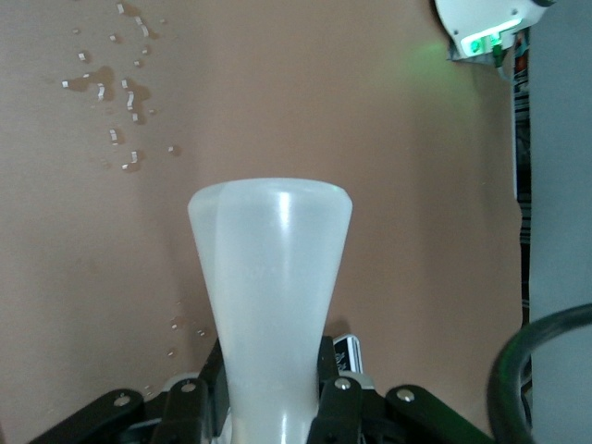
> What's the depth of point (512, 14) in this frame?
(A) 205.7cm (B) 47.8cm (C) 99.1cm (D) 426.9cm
B
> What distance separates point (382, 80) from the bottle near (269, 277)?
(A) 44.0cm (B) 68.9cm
A
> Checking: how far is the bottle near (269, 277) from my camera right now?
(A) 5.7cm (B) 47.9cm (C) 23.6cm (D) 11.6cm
D
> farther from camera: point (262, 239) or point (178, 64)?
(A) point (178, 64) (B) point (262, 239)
A
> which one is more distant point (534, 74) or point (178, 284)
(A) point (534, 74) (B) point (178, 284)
A
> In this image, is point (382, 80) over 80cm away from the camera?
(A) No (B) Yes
A
